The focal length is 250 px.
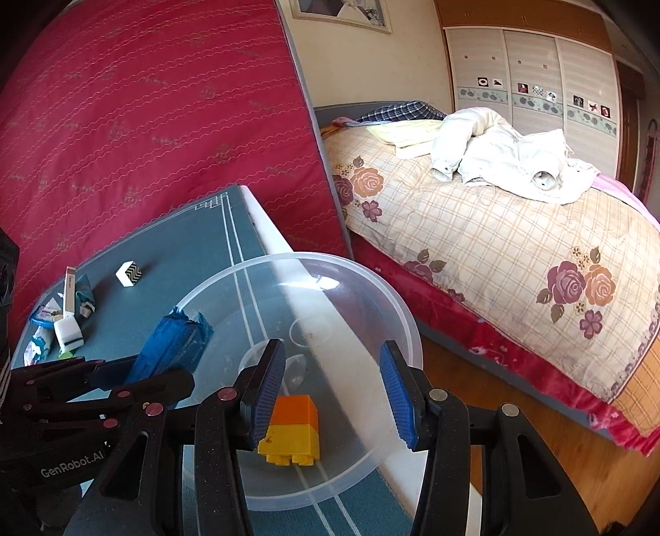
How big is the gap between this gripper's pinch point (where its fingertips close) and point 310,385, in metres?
0.072

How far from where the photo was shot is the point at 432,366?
87.3cm

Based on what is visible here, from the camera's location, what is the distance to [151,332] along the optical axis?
24.6cm

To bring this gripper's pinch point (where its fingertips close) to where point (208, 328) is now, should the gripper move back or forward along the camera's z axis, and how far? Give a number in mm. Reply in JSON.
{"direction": "forward", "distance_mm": 25}

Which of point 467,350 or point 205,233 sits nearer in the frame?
point 205,233

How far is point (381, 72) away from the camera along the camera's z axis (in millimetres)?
1654

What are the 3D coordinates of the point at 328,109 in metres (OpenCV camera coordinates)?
(-0.009, -1.112, 1.399)

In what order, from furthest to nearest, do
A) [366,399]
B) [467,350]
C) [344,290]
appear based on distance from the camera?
[467,350]
[344,290]
[366,399]

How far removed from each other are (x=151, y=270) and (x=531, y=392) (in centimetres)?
112.3

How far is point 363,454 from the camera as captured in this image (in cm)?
13.9

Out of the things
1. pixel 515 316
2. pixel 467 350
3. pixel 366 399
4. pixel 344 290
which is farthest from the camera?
pixel 467 350

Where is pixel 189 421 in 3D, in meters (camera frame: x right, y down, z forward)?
(-0.048, 0.048, 0.067)

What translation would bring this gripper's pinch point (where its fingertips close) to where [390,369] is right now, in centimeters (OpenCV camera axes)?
(2.3, 0.0, -3.2)

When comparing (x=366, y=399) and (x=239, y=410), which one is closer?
(x=239, y=410)

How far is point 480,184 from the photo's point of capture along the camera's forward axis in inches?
27.06

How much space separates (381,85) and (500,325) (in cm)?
213.6

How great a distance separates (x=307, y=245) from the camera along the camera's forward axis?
840mm

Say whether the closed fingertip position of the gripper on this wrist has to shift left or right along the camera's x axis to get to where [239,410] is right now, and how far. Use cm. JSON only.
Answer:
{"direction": "left", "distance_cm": 3.2}

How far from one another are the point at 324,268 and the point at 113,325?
0.317 metres

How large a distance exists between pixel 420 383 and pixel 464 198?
2.645 feet

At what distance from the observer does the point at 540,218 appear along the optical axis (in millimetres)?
559

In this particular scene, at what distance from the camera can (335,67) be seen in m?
1.411

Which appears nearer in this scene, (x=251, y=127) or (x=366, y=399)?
(x=366, y=399)

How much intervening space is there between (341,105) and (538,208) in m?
1.462

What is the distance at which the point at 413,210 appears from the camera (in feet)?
2.725

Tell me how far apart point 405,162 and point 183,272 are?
2.740ft

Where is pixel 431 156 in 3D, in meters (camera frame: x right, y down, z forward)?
(0.358, -0.436, 0.778)
